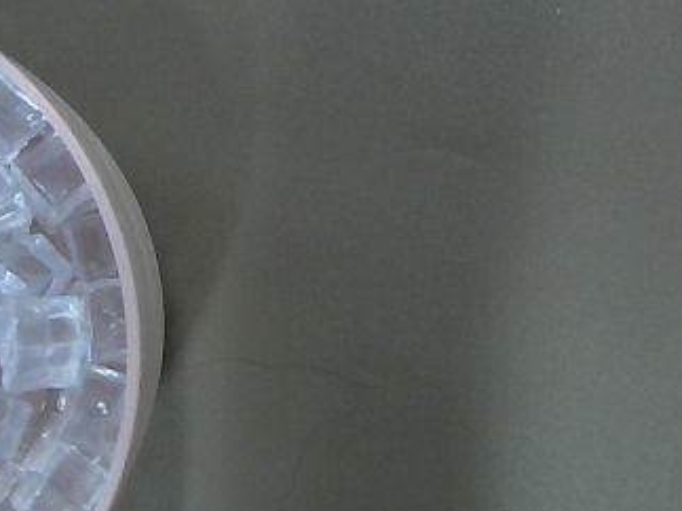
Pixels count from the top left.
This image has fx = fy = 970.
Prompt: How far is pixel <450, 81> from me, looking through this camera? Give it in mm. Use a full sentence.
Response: Looking through the camera, pixel <450, 81> is about 333 mm away.

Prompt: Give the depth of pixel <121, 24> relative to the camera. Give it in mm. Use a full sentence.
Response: The camera is separated from pixel <121, 24> by 351 mm.

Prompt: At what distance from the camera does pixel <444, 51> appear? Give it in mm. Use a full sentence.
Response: In camera coordinates, pixel <444, 51> has a depth of 332 mm.

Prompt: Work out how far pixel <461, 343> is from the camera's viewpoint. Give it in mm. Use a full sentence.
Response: Along the camera's viewing axis, pixel <461, 343> is 340 mm out.

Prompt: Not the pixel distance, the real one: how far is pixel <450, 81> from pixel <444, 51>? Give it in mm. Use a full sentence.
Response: Pixel <450, 81> and pixel <444, 51> sit about 10 mm from each other.

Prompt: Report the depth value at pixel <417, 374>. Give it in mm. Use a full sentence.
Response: The image puts pixel <417, 374> at a depth of 344 mm.

